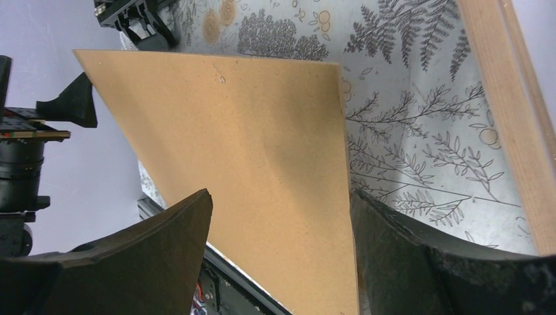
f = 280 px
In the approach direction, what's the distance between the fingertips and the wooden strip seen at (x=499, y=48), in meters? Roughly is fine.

Around 0.06 m to go.

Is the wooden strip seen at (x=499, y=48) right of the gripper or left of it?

Right, judging by the image.

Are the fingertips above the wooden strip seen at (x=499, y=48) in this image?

No.

